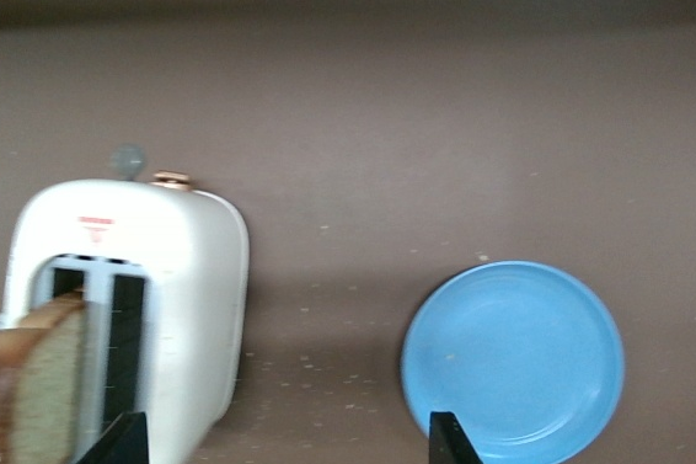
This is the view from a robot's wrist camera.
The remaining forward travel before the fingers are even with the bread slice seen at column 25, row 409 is 9.3 cm.
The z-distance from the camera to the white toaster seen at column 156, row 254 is 30.6 cm.
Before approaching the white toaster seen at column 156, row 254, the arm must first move 9.5 cm to the left and 4.2 cm up.
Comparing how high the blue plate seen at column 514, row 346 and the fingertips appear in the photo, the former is higher.
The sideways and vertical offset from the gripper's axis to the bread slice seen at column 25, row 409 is 15.3 cm to the left and 3.8 cm down.
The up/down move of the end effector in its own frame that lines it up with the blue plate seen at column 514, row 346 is 6.3 cm down.
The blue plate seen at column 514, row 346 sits 35.0 cm from the gripper's fingertips.
